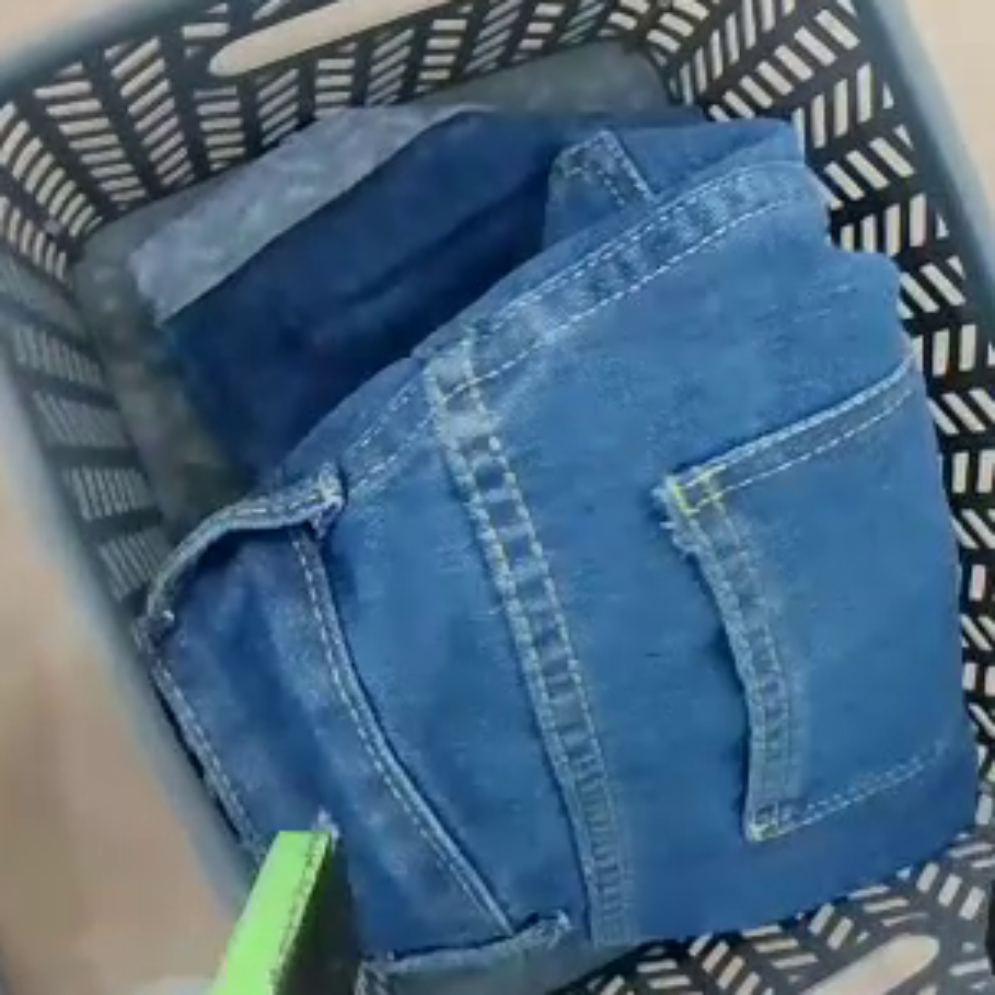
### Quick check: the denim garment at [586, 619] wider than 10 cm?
Yep

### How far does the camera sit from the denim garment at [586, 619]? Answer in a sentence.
From the lens, the denim garment at [586, 619] is about 23.8 cm away.

